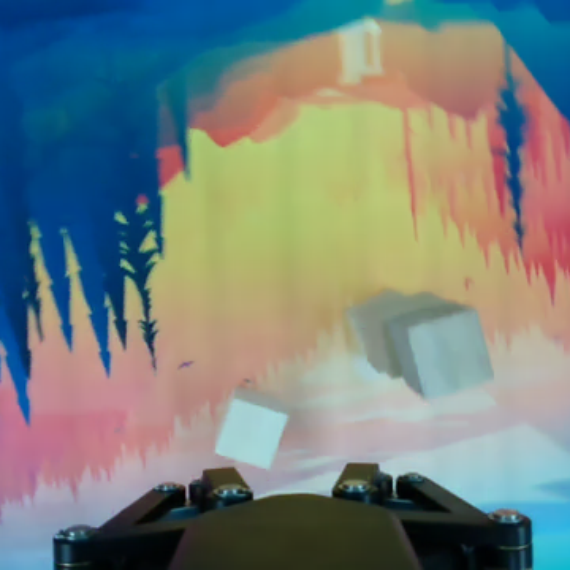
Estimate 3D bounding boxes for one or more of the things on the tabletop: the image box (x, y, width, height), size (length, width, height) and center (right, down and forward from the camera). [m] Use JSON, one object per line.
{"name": "white cube", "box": [215, 388, 73, 81], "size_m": [0.032, 0.031, 0.030], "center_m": [-0.019, 0.075, 0.378]}

